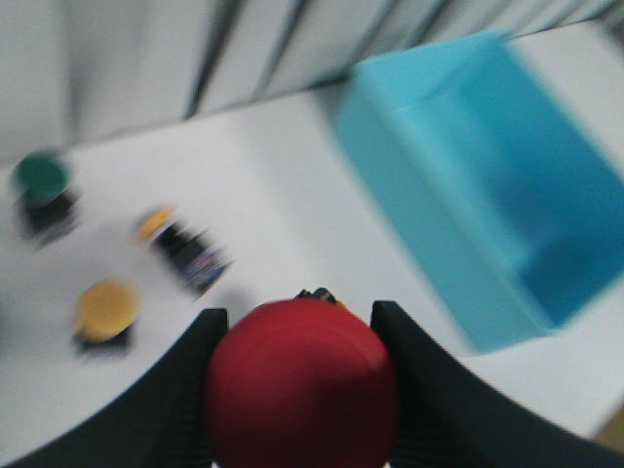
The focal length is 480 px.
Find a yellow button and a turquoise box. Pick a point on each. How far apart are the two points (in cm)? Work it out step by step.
Yellow button: pixel (107, 307), depth ≈ 31.8 cm
Turquoise box: pixel (501, 200), depth ≈ 59.0 cm
Difference in the image plane ≈ 37.6 cm
Depth difference = 59.0 - 31.8 = 27.2 cm
Straight-line distance = √(difference in the image plane² + depth difference²) = √(37.6² + 27.2²) = 46.4 cm
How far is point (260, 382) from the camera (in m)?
0.082
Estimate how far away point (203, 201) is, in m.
0.467
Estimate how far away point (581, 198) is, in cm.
56.4
